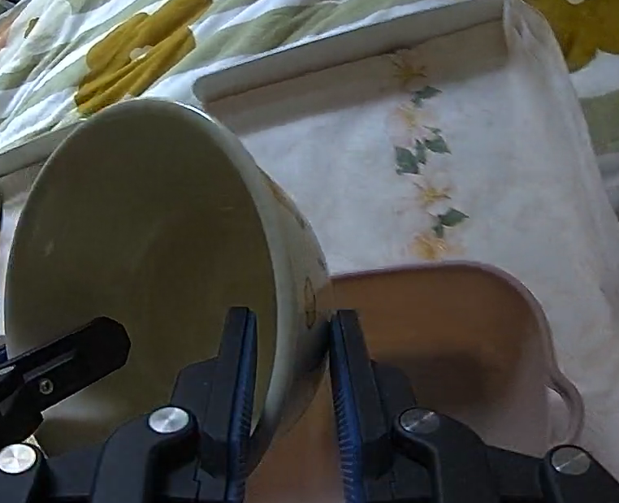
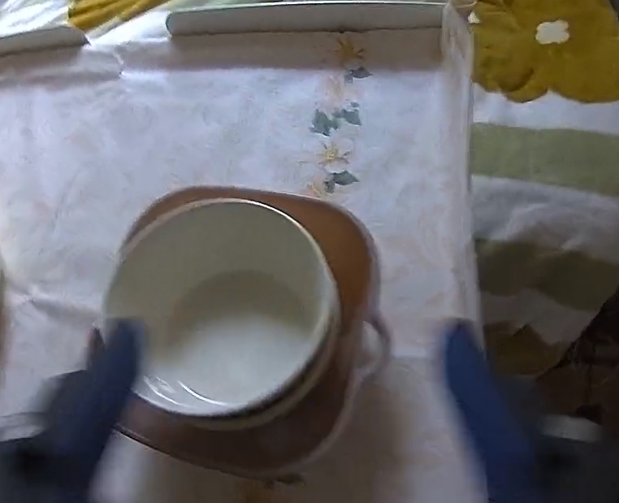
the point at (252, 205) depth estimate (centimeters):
25.6
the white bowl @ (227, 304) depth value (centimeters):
27.8
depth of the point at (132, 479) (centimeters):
28.8
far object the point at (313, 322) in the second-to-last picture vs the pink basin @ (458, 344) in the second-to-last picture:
pink basin @ (458, 344) in the second-to-last picture
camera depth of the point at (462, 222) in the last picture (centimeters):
29.5
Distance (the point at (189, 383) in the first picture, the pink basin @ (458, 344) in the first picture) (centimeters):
20.2
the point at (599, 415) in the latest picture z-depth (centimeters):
68.9
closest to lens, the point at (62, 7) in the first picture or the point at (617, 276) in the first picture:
point at (617, 276) in the first picture
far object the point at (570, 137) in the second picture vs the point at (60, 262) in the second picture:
point at (570, 137) in the second picture
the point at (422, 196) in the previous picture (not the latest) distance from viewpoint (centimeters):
31.8
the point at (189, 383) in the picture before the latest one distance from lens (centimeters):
9.1
